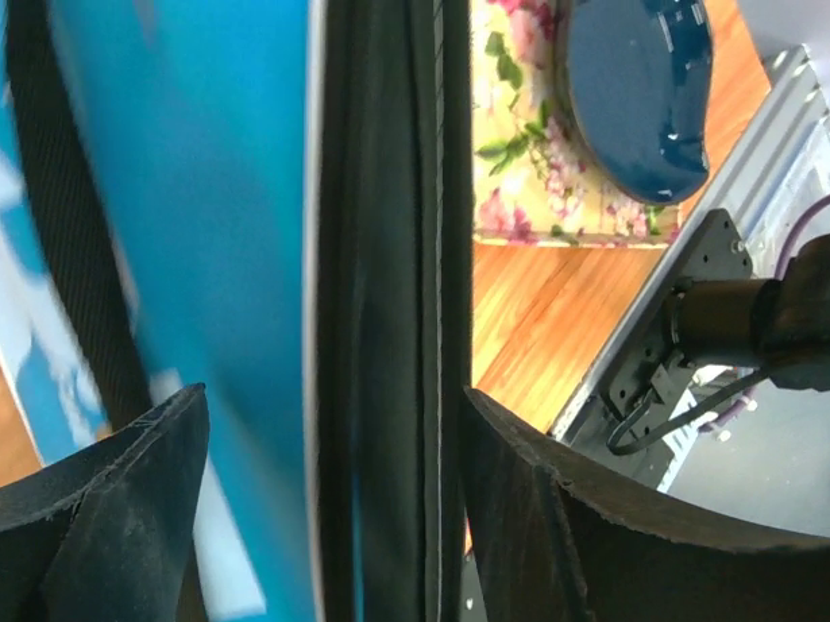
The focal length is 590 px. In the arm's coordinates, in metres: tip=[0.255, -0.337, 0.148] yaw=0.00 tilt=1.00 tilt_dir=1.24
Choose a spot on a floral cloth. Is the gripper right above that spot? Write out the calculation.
Floral cloth: at (551, 203)
Spot straight below the gripper: (200, 373)
Offset right in the picture ≈ 0.226 m
Offset up in the picture ≈ 0.108 m
Picture right, in the arm's axes = (cos(yaw), sin(yaw)) = (cos(0.00), sin(0.00)) = (1.000, 0.000)
Picture up, in the arm's axes = (-sin(yaw), cos(yaw)) = (0.000, 1.000)
Move = offset right × picture right + offset up × picture up = 0.226 × (1.000, 0.000) + 0.108 × (0.000, 1.000) = (0.226, 0.108) m
Goal = tip + move = (0.255, -0.337) + (0.226, 0.108) = (0.481, -0.229) m
Distance to move = √(0.226² + 0.108²) = 0.250 m
Lined up (within 0.02 m)? 0.250 ≥ 0.02, so no
